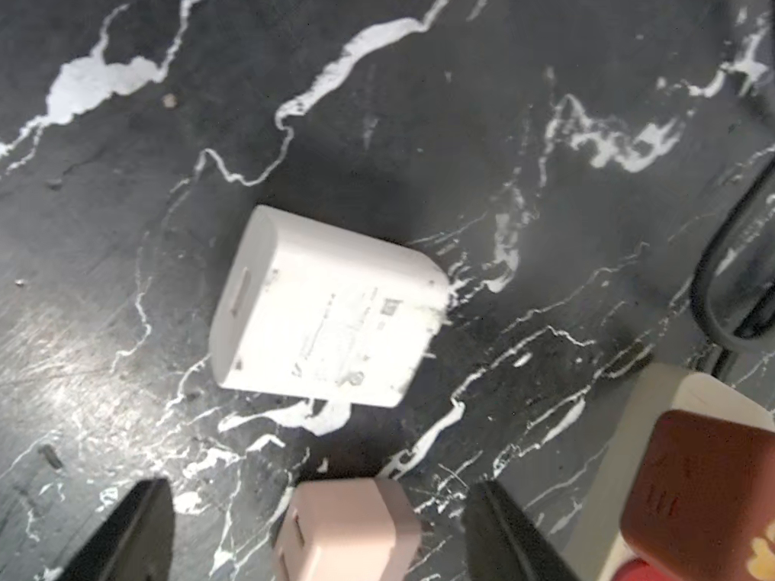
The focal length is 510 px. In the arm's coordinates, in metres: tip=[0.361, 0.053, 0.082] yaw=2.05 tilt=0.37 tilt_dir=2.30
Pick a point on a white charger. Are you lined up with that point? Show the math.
White charger: pixel (330, 312)
Going straight down, the gripper lands at: (260, 357)
Error right in the picture ≈ 0.020 m
Error up in the picture ≈ 0.009 m
Picture right, in the arm's axes = (cos(yaw), sin(yaw)) = (cos(2.05), sin(2.05)) = (-0.461, 0.887)
Picture up, in the arm's axes = (-sin(yaw), cos(yaw)) = (-0.887, -0.461)
Move = error right * picture right + error up * picture up = 0.020 * (-0.461, 0.887) + 0.009 * (-0.887, -0.461) = (-0.017, 0.014) m
New position = tip + move = (0.361, 0.053) + (-0.017, 0.014) = (0.344, 0.067) m
Length of the move = sqrt((-0.017)^2 + 0.014^2) = 0.022 m
Lined up (within 0.02 m)? 0.022 >= 0.02, so no
